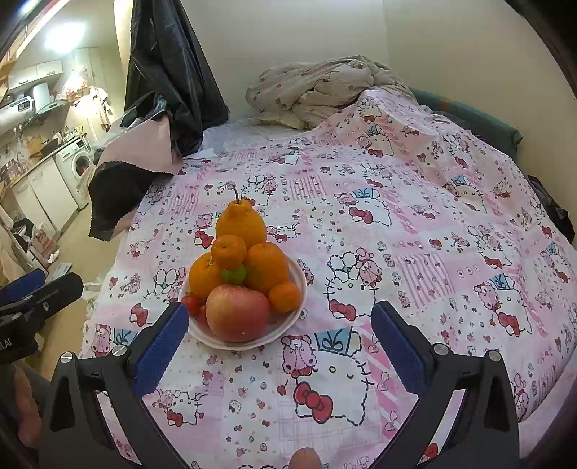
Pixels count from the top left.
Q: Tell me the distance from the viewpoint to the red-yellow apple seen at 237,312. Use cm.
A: ~24.0 cm
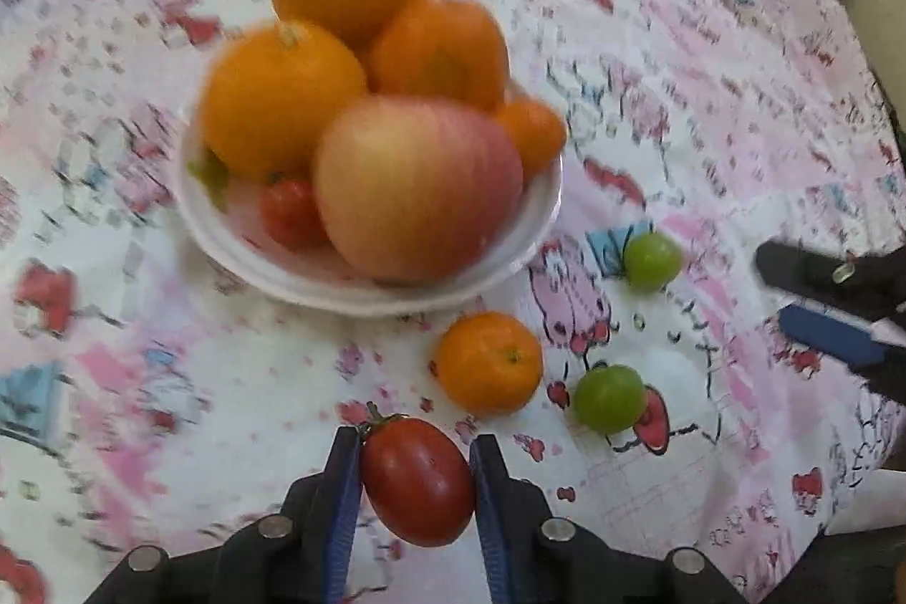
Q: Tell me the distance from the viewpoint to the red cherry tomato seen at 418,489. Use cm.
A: ~10.4 cm
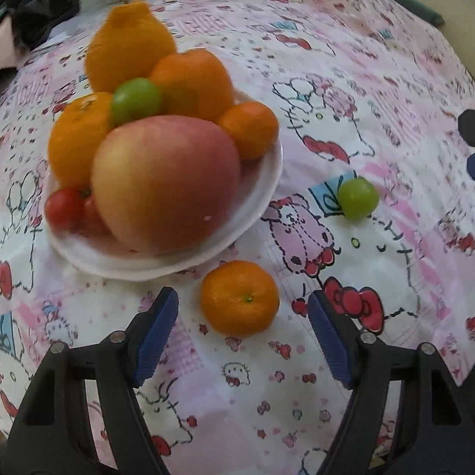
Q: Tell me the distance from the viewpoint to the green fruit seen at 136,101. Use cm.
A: ~10.1 cm
